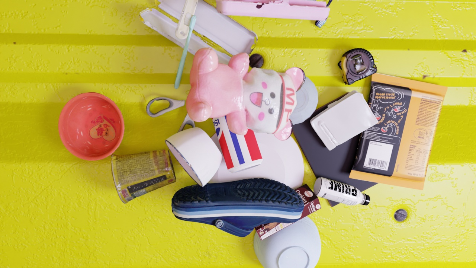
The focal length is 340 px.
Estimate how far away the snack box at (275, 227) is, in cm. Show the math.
Endpoints: (254, 228), (316, 195)
Actual size: about 14.5 cm
Size in pixels = sqrt((316 - 254)^2 + (228 - 195)^2) = 70 px
Distance = focal length * actual size / size in pixels = 340 * 14.5 / 70 = 70.4 cm
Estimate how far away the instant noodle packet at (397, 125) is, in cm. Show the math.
Endpoints: (411, 79), (387, 184)
Actual size: about 22.2 cm
Size in pixels = sqrt((411 - 387)^2 + (184 - 79)^2) = 108 px
Distance = focal length * actual size / size in pixels = 340 * 22.2 / 108 = 69.9 cm
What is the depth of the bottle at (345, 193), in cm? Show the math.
Endpoints: (314, 185), (369, 201)
Actual size: about 12.2 cm
Size in pixels = sqrt((369 - 314)^2 + (201 - 185)^2) = 57 px
Distance = focal length * actual size / size in pixels = 340 * 12.2 / 57 = 72.8 cm
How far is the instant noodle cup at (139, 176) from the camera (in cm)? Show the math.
Endpoints: (113, 180), (172, 166)
Actual size: about 12.1 cm
Size in pixels = sqrt((172 - 113)^2 + (180 - 166)^2) = 61 px
Distance = focal length * actual size / size in pixels = 340 * 12.1 / 61 = 67.4 cm
